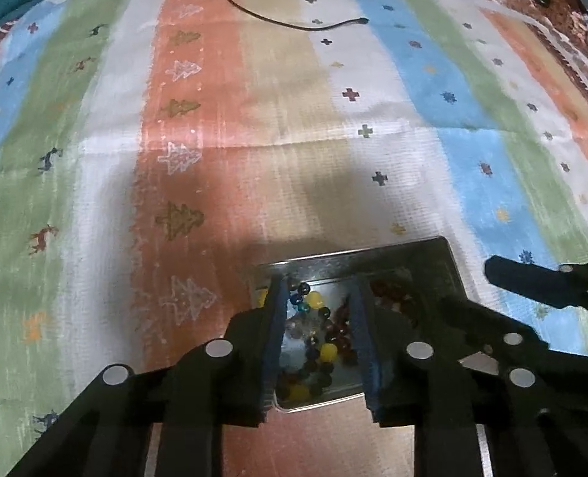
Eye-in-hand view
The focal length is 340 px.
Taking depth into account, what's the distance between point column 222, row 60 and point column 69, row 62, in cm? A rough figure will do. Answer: Roughly 22 cm
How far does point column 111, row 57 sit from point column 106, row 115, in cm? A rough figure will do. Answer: Roughly 11 cm
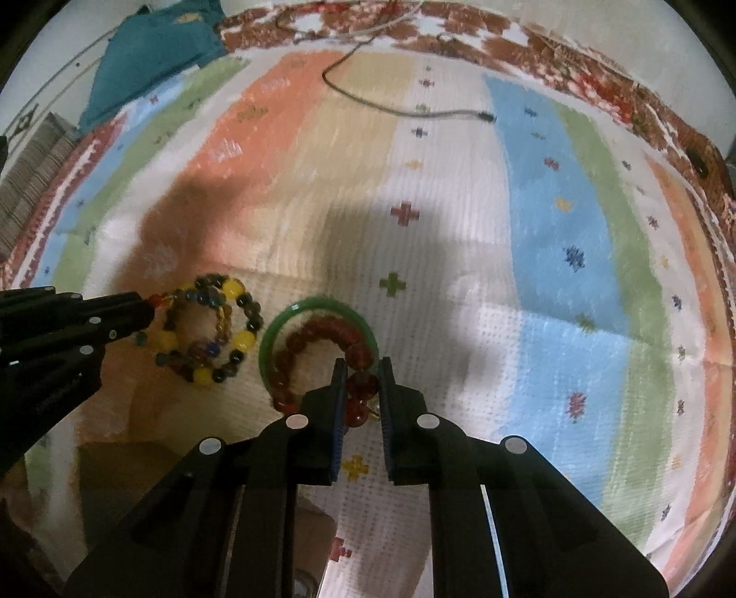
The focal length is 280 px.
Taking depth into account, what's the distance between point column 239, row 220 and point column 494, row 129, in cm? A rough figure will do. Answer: Roughly 27 cm
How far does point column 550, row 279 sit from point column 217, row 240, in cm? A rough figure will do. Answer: Roughly 25 cm
